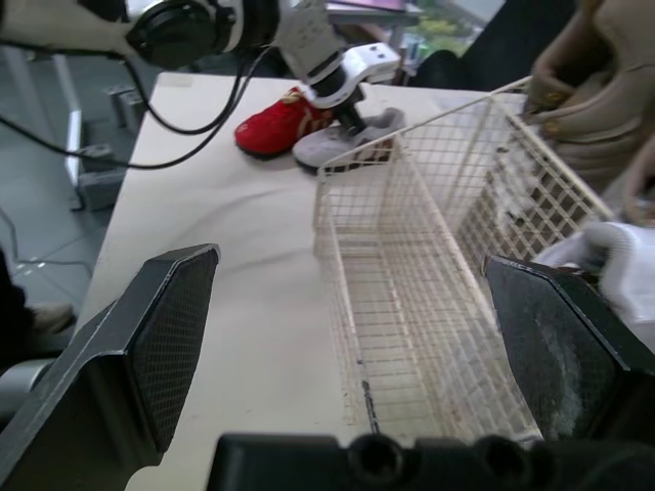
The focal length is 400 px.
1. Report the depth value at the surface at (x=576, y=249). I need it in inches.
The depth is 7.3 inches.
2. Where along the depth axis is the surface at (x=563, y=154), counting from the camera? I need it in inches.
The camera is 10.7 inches from the surface at (x=563, y=154).
3. How far away from the viewer does the surface at (x=532, y=326) sit? I need it in inches.
I'd say 3.2 inches.
4. Please give distance of the surface at (x=172, y=203) from the surface at (x=623, y=431). I need it in inches.
approx 18.0 inches
5. hey which is further back, the surface at (x=329, y=380) or the surface at (x=623, y=431)
I think the surface at (x=329, y=380).
